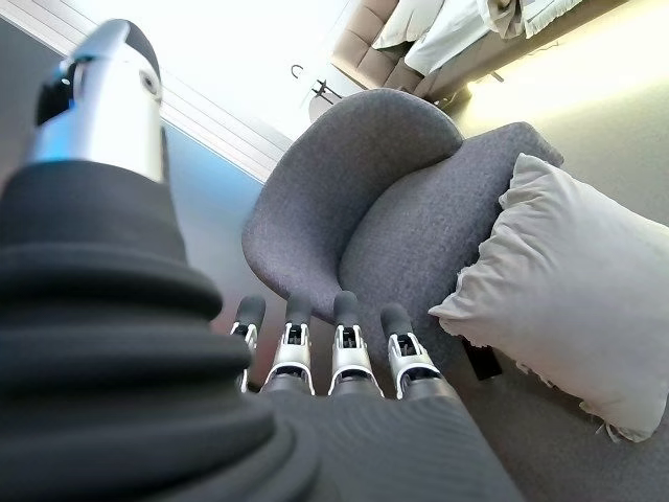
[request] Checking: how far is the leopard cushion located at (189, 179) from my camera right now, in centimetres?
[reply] Leopard cushion not found.
[request] Point to a cushion, then give the depth in centimetres.
[reply] (570, 276), 54.9 centimetres
[request] Is the spot at (337, 213) nearer to the point the photo was taken from than the spot at (536, 295)?
[reply] Nope.
